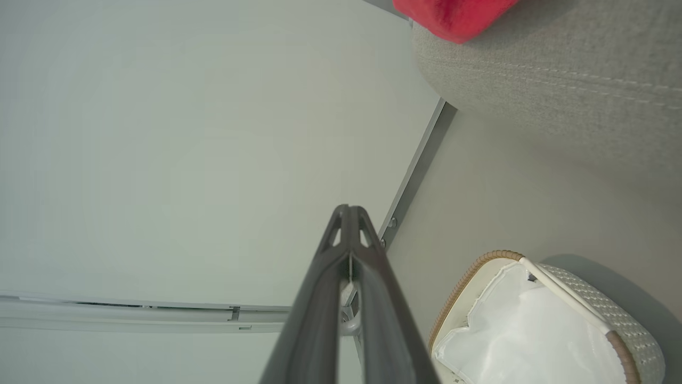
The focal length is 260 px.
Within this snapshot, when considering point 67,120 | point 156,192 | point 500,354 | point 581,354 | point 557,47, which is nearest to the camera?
point 557,47

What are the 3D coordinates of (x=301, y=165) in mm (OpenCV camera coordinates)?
(-101, -70, 679)

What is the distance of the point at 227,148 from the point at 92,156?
283 mm

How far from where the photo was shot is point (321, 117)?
62.9 cm

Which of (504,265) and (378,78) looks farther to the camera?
(378,78)

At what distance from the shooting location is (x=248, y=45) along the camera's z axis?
0.524 meters

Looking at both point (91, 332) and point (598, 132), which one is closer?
point (598, 132)

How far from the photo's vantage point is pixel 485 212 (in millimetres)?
575

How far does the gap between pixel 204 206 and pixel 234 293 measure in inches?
13.42

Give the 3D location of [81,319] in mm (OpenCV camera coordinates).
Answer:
(-702, 346, 676)

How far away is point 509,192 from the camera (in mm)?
526

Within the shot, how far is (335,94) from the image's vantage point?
0.610 metres

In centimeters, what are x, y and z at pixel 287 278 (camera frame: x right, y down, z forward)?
(-17.3, 28.7, 87.0)

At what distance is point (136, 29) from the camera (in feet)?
1.527

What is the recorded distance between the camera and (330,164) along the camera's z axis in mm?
696

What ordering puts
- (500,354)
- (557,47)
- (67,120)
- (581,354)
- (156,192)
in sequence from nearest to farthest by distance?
(557,47) → (581,354) → (500,354) → (67,120) → (156,192)

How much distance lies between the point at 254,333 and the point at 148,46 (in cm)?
77.3

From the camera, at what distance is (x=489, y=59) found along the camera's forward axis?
21.2 centimetres

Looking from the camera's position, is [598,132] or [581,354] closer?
[598,132]

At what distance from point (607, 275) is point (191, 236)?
86.6 cm

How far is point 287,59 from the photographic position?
0.554 m

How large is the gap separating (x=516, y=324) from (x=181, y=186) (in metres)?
0.743

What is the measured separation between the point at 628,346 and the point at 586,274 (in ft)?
0.615
